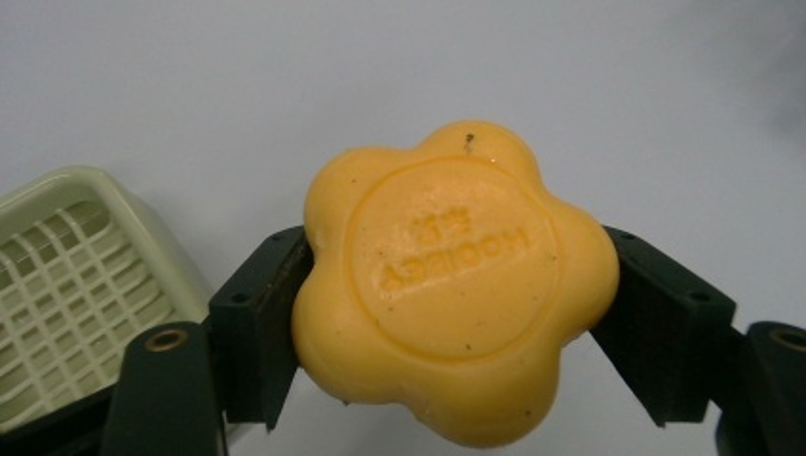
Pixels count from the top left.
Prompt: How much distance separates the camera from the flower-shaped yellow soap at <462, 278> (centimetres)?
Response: ~6.7 cm

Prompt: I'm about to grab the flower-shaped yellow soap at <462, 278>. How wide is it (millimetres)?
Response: ~55 mm

